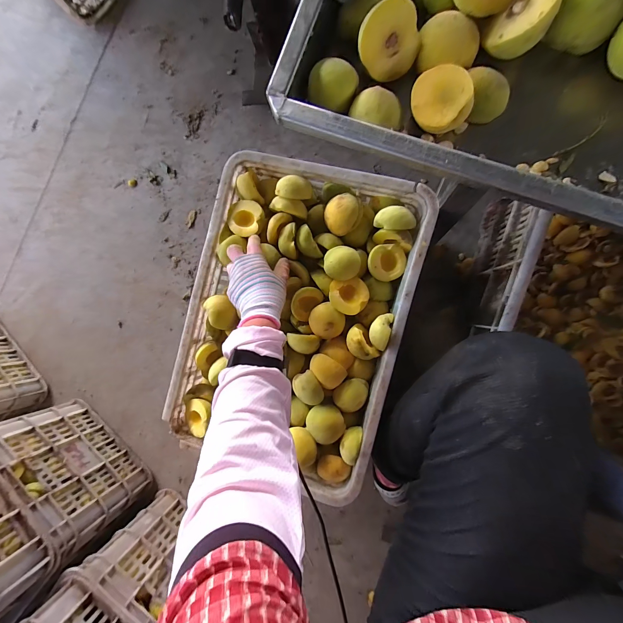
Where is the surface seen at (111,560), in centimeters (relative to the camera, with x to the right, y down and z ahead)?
(-40.4, 50.2, 59.4)

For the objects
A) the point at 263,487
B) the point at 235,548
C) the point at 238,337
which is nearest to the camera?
the point at 235,548

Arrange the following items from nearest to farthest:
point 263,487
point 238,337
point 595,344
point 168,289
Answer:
point 263,487 < point 238,337 < point 595,344 < point 168,289

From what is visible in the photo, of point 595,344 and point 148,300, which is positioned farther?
point 148,300

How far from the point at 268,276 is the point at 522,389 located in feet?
1.089

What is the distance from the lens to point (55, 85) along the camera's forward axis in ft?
2.844

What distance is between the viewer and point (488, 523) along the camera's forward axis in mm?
283

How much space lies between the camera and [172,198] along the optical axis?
824 millimetres

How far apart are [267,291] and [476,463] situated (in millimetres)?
321

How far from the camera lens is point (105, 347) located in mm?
841

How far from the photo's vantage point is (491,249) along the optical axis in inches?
23.85

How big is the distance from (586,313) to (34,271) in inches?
54.06

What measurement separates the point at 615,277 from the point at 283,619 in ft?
2.234

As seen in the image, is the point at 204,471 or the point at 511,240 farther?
the point at 511,240

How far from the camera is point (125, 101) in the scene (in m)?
0.835

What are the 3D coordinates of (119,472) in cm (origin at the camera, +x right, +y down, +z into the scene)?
(-50.4, 42.3, 77.4)

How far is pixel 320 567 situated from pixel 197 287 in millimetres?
749

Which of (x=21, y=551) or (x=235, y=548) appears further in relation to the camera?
(x=21, y=551)

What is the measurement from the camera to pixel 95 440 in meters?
0.798

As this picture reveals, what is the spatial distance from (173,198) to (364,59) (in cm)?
67.5

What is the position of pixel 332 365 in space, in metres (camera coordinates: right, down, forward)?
(0.034, 0.088, 0.485)

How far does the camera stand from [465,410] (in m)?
0.301

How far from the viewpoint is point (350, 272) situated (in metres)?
0.482
